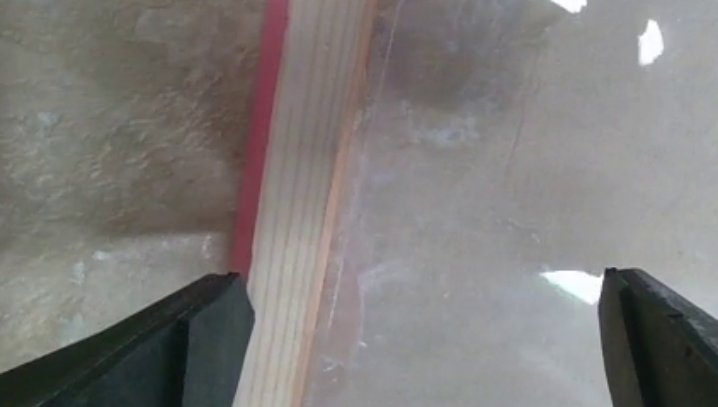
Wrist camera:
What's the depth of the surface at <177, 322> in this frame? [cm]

Roughly 11.8 cm from the viewpoint.

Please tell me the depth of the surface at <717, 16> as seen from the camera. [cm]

The camera is 18.1 cm from the surface at <717, 16>.

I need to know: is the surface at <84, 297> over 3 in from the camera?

yes

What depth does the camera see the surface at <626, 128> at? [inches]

Looks like 7.4 in.

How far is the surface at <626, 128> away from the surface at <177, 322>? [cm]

Roughly 12.7 cm in a straight line.

